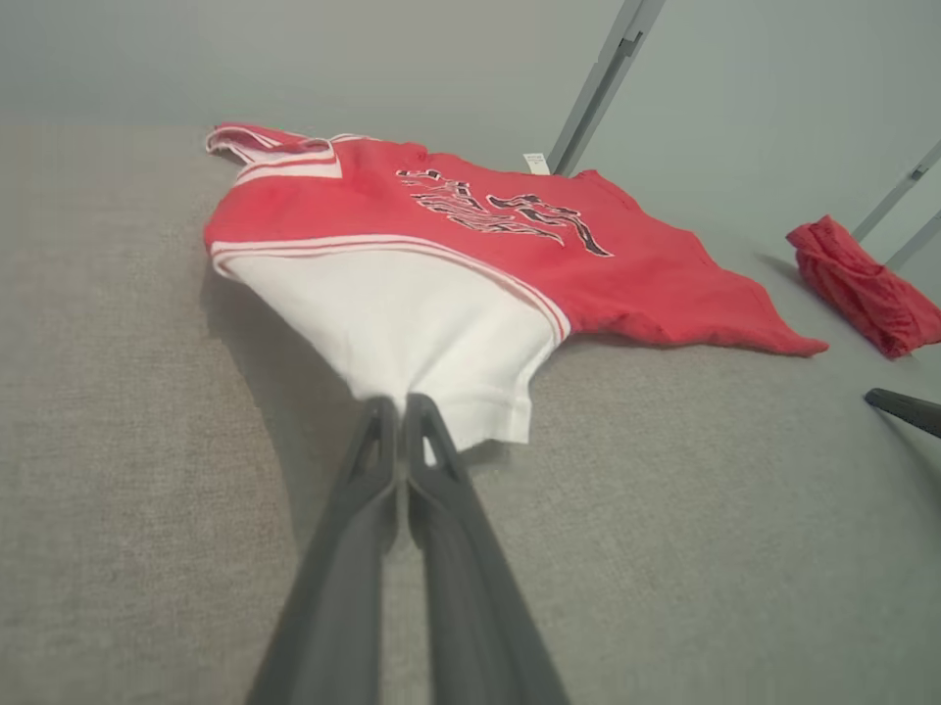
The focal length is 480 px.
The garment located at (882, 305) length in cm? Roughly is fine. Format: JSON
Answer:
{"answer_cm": 15}
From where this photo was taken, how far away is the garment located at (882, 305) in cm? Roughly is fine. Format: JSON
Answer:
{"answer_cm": 41}
